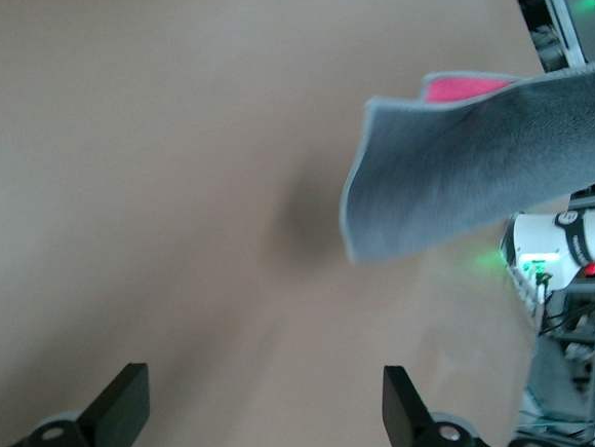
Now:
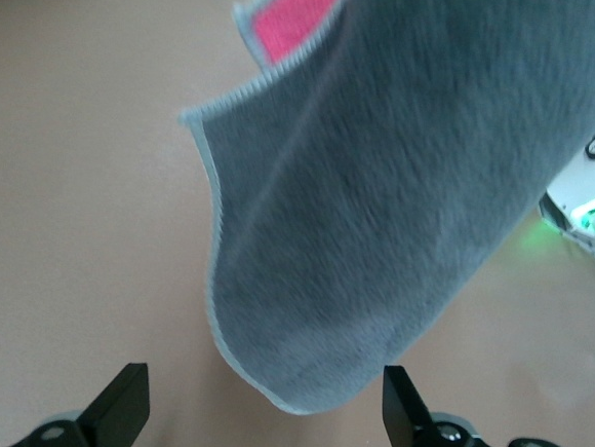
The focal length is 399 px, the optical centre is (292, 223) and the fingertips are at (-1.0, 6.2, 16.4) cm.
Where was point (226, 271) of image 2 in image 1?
[359, 182]
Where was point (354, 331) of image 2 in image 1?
[405, 232]
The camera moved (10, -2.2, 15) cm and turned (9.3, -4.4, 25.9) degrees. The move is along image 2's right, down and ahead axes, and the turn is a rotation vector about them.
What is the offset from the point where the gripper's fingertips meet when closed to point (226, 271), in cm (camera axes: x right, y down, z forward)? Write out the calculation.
In image 1: (359, 182)
Lens distortion: small
With the camera's turn undone = (359, 182) rotated by (-9.3, 4.4, -25.9) degrees = (379, 213)
Parallax in x = 379 - 226 = 153 px
Pixels from centre = 379 - 292 = 87 px
Depth = (focal length · move right - pixels from centre · move ahead) / parallax = (399 · 10 - 87 · 15) / 153 = (3990 - 1305) / 153 = 2685 / 153 = 17.5 cm
Right of the camera = (x - centre x) · depth / focal length = (226 - 292) · 17.5 / 399 = -2.9 cm
Down from the camera = (y - centre y) · depth / focal length = (271 - 223) · 17.5 / 399 = 2.1 cm
From the fingertips = (right, down, depth) - fingertips = (-2.9, 2.1, 17.5) - (-1.0, 6.2, 16.4) = (-1.9, -4.1, 1.1) cm
Would closing now pinch that exact spot? no
